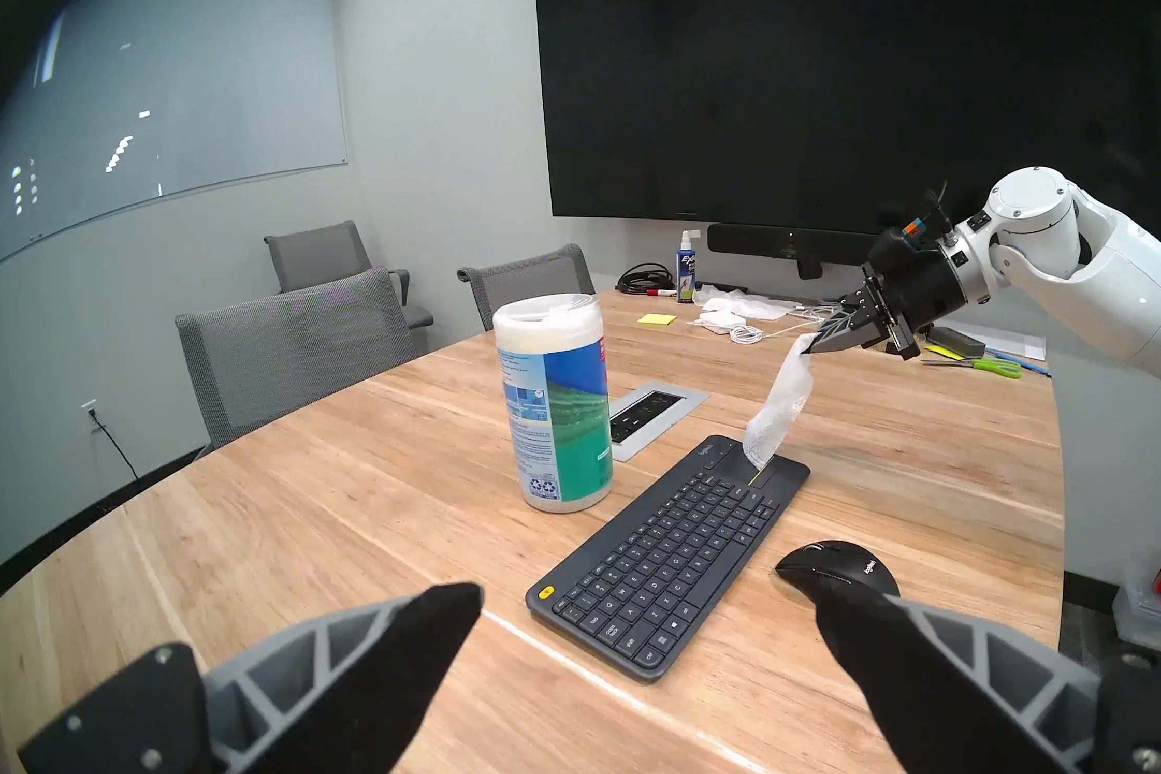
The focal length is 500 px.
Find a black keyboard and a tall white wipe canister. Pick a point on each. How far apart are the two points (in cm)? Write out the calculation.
Black keyboard: pixel (640, 586), depth ≈ 43.1 cm
Tall white wipe canister: pixel (548, 336), depth ≈ 45.1 cm
Gap across the image ≈ 23.6 cm
Depth gap = 45.1 - 43.1 = 2.0 cm
Straight-line distance = sqrt(gap across the image^2 + depth gap^2) = sqrt(23.6^2 + 2.0^2) = 23.7 cm
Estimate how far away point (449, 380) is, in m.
0.908
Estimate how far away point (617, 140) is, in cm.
135.7
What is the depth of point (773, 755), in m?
0.318
